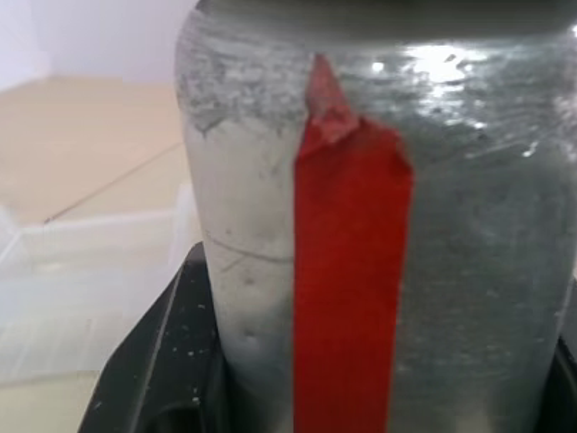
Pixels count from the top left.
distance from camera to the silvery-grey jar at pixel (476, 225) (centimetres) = 5.3
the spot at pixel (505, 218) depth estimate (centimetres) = 5.3
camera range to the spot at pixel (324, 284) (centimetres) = 5.5
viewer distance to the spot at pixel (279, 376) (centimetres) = 6.2
